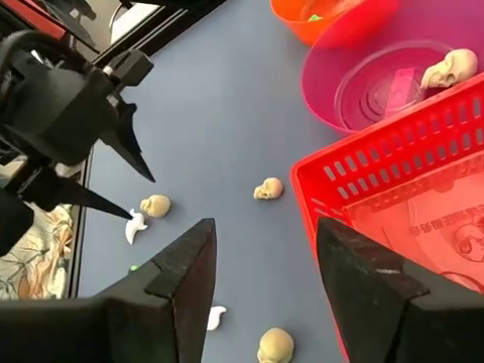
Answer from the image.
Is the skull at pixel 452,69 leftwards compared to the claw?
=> no
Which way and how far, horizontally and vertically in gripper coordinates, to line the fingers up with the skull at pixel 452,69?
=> right by 5.2 inches; up by 1.9 inches
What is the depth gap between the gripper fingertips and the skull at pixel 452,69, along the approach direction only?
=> around 5.0 inches
